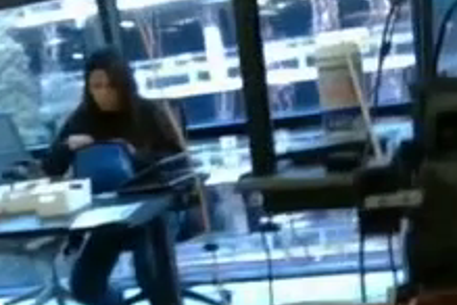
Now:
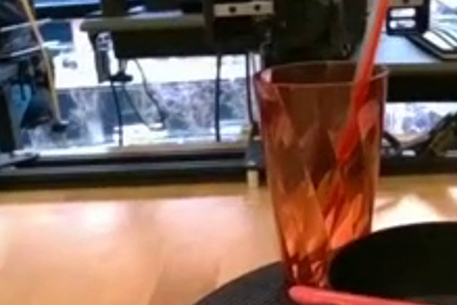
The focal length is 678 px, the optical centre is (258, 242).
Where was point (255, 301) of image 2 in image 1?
out of view
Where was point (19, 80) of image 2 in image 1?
[175, 207]
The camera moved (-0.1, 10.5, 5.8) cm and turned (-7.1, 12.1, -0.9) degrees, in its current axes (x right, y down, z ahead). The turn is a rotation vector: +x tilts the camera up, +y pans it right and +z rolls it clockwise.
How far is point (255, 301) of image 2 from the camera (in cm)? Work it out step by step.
Same point in image 1: out of view, so can't triangulate
Estimated depth ≈ 49.7 cm
